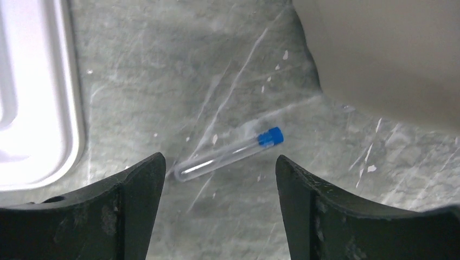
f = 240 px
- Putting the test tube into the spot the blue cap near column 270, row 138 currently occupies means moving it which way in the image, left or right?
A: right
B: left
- A
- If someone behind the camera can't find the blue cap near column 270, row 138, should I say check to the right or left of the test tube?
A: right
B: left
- A
